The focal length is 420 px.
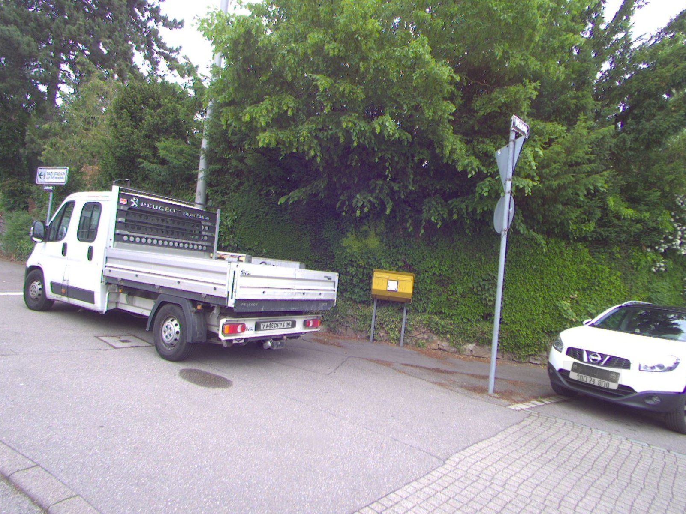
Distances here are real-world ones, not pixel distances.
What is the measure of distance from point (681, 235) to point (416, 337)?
256 inches

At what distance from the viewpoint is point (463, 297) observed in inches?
352

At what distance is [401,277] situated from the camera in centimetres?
859

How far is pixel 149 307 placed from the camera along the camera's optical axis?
632 cm

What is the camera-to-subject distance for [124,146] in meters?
10.5

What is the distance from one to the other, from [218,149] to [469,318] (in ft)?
21.3

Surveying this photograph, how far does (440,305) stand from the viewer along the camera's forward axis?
29.1 feet

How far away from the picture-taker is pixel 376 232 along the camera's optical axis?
8.99 m

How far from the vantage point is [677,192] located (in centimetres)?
883

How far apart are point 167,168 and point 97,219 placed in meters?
4.04

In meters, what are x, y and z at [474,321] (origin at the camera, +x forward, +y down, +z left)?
(8.82, 1.30, -2.78)

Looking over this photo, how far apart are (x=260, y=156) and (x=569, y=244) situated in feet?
22.2

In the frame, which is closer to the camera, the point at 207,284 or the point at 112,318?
the point at 207,284

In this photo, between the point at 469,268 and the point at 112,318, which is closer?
the point at 112,318

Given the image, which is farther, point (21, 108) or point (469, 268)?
point (21, 108)

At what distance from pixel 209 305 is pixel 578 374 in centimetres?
498

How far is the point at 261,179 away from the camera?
9309 mm

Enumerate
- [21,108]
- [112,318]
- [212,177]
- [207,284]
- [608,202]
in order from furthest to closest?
[21,108] > [212,177] > [608,202] > [112,318] > [207,284]

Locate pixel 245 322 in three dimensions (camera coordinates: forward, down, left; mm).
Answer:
(6505, 975, 1496)

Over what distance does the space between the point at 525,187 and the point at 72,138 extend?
516 inches

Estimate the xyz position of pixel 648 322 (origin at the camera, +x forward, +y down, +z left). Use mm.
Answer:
(7200, 1093, -5296)

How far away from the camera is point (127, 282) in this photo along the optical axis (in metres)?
6.05

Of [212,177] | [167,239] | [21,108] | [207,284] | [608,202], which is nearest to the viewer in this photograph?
[207,284]
